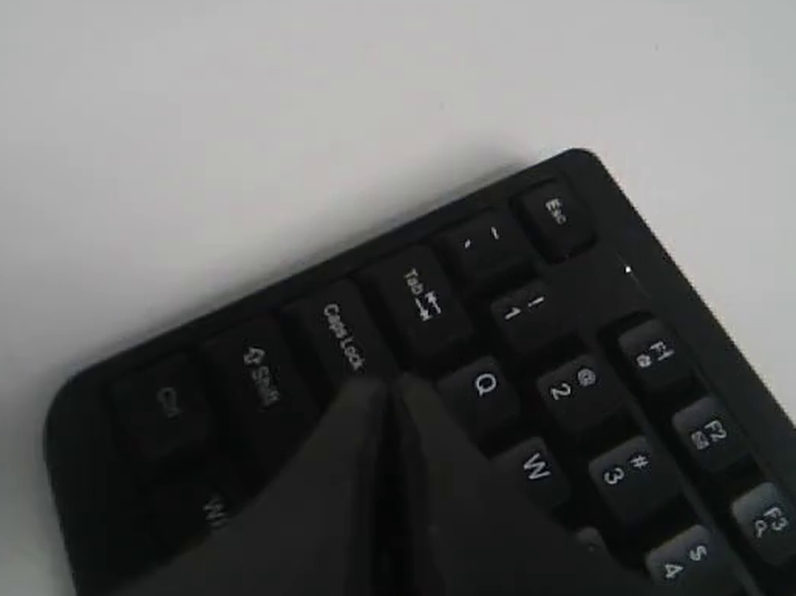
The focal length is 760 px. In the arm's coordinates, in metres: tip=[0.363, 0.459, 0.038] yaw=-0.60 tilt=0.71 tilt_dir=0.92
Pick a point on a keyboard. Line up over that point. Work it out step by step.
Keyboard: at (569, 346)
Going straight down, the gripper lands at: (368, 491)
Gap right in the picture: about 0.042 m
Gap up in the picture: about 0.030 m
Picture right, in the arm's axes = (cos(yaw), sin(yaw)) = (cos(-0.60), sin(-0.60)) = (0.825, -0.565)
Picture up, in the arm's axes = (-sin(yaw), cos(yaw)) = (0.565, 0.825)
Move = gap right * picture right + gap up * picture up = 0.042 * (0.825, -0.565) + 0.030 * (0.565, 0.825) = (0.052, 0.001) m
New position = tip + move = (0.363, 0.459) + (0.052, 0.001) = (0.415, 0.460) m
Length of the move = sqrt(0.052^2 + 0.001^2) = 0.052 m
Lined up already (within 0.02 m)? 0.052 >= 0.02, so no
